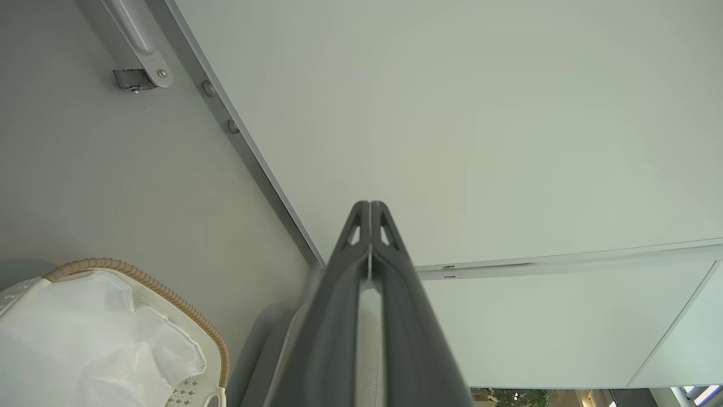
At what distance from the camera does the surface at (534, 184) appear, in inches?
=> 24.7
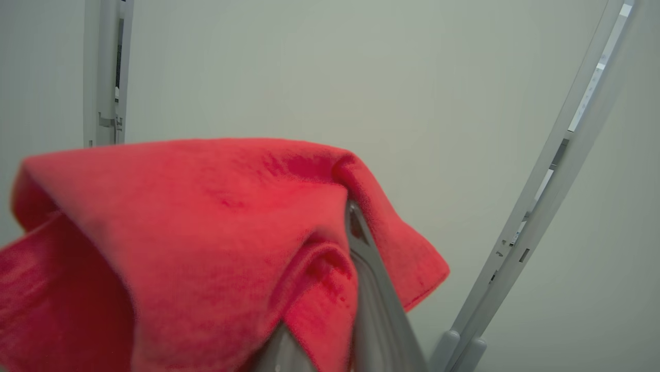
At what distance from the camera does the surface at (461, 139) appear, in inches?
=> 20.6
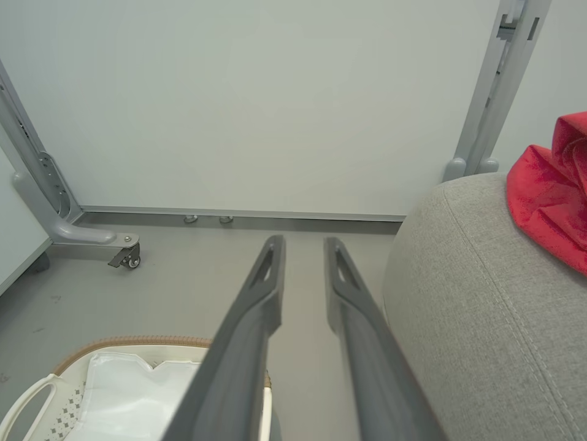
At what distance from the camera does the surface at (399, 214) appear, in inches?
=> 29.5
